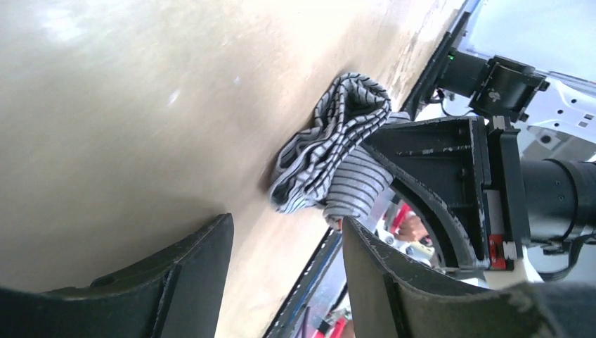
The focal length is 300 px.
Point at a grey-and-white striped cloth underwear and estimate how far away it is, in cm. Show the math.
Pixel: (329, 177)
Edge pixels: (307, 207), (387, 92)
Size in pixels = sqrt((387 - 307)^2 + (207 - 92)^2) = 140 px
Physical size ≈ 9.3 cm
Distance = focal length * physical size / size in pixels = 300 * 9.3 / 140 = 19.9 cm
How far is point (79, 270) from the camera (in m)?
0.091
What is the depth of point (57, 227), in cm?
7.8
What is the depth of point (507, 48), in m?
0.734
